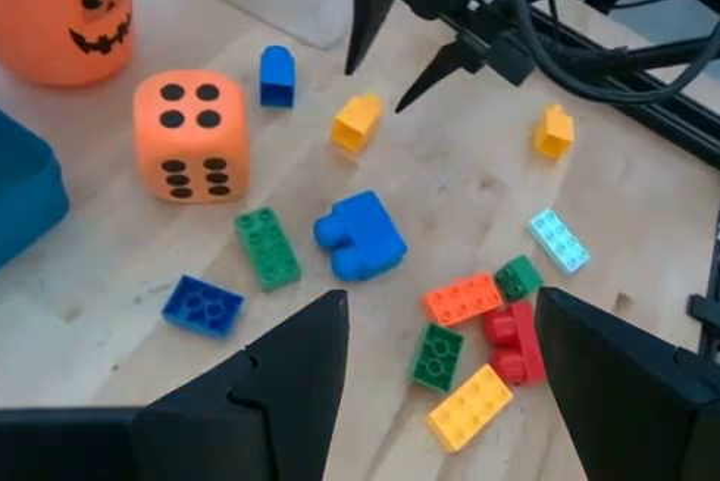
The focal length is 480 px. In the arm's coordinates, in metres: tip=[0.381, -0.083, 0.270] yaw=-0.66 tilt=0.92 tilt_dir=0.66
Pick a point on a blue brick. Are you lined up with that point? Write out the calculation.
Blue brick: at (203, 306)
Going straight down, the gripper lands at: (292, 437)
Gap right in the image: about -0.074 m
Gap up in the image: about 0.083 m
Image right, in the arm's axes = (cos(yaw), sin(yaw)) = (cos(-0.66), sin(-0.66)) = (0.790, -0.613)
Image up, in the arm's axes = (-sin(yaw), cos(yaw)) = (0.613, 0.790)
Move = gap right * image right + gap up * image up = -0.074 * (0.790, -0.613) + 0.083 * (0.613, 0.790) = (-0.008, 0.111) m
Goal = tip + move = (0.381, -0.083) + (-0.008, 0.111) = (0.373, 0.028) m
Length of the move = sqrt((-0.008)^2 + 0.111^2) = 0.111 m
Lined up (within 0.02 m)? 0.111 >= 0.02, so no
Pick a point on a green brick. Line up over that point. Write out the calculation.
Green brick: at (259, 228)
Going straight down, the gripper lands at: (292, 437)
Gap right in the image: about -0.045 m
Gap up in the image: about 0.151 m
Image right, in the arm's axes = (cos(yaw), sin(yaw)) = (cos(-0.66), sin(-0.66)) = (0.790, -0.613)
Image up, in the arm's axes = (-sin(yaw), cos(yaw)) = (0.613, 0.790)
Move = gap right * image right + gap up * image up = -0.045 * (0.790, -0.613) + 0.151 * (0.613, 0.790) = (0.057, 0.147) m
Goal = tip + move = (0.381, -0.083) + (0.057, 0.147) = (0.438, 0.064) m
Length of the move = sqrt(0.057^2 + 0.147^2) = 0.158 m
Lined up before moving (within 0.02 m)? 0.158 >= 0.02, so no
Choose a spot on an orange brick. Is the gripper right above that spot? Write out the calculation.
Orange brick: at (468, 297)
Going straight down, the gripper lands at: (292, 437)
Gap right in the image: about 0.131 m
Gap up in the image: about 0.108 m
Image right, in the arm's axes = (cos(yaw), sin(yaw)) = (cos(-0.66), sin(-0.66)) = (0.790, -0.613)
Image up, in the arm's axes = (-sin(yaw), cos(yaw)) = (0.613, 0.790)
Move = gap right * image right + gap up * image up = 0.131 * (0.790, -0.613) + 0.108 * (0.613, 0.790) = (0.170, 0.005) m
Goal = tip + move = (0.381, -0.083) + (0.170, 0.005) = (0.551, -0.078) m
Length of the move = sqrt(0.170^2 + 0.005^2) = 0.170 m
Lined up (within 0.02 m)? 0.170 >= 0.02, so no
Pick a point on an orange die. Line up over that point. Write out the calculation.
Orange die: at (193, 149)
Going straight down, the gripper lands at: (292, 437)
Gap right in the image: about -0.098 m
Gap up in the image: about 0.178 m
Image right, in the arm's axes = (cos(yaw), sin(yaw)) = (cos(-0.66), sin(-0.66)) = (0.790, -0.613)
Image up, in the arm's axes = (-sin(yaw), cos(yaw)) = (0.613, 0.790)
Move = gap right * image right + gap up * image up = -0.098 * (0.790, -0.613) + 0.178 * (0.613, 0.790) = (0.032, 0.201) m
Goal = tip + move = (0.381, -0.083) + (0.032, 0.201) = (0.413, 0.118) m
Length of the move = sqrt(0.032^2 + 0.201^2) = 0.204 m
Lined up before moving (within 0.02 m)? 0.204 >= 0.02, so no
